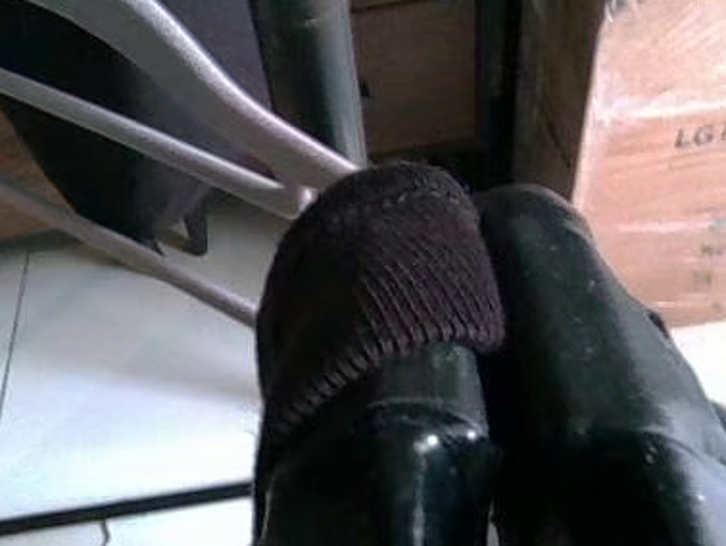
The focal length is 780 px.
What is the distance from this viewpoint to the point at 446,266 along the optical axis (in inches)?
2.60

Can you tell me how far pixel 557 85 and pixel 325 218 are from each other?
2.218 ft

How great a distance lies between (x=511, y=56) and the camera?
32.88 inches

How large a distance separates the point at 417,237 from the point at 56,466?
90.9 centimetres

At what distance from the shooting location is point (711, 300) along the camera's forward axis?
2.799ft

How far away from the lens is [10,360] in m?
0.976

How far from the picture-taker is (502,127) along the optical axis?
90.7cm

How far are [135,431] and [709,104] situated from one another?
0.683m

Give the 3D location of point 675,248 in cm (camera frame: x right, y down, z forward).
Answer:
(31.2, -2.4, 78.1)

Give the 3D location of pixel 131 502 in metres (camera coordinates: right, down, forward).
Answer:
(-0.250, 0.247, 0.835)

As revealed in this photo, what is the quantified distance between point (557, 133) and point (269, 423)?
0.701 metres

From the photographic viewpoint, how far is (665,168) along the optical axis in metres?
0.703

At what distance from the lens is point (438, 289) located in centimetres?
6.5

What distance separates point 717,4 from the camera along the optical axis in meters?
0.593

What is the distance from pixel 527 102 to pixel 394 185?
768 mm

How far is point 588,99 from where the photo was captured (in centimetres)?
63.8

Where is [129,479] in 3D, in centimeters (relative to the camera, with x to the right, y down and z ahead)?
(-25.8, 22.8, 85.6)
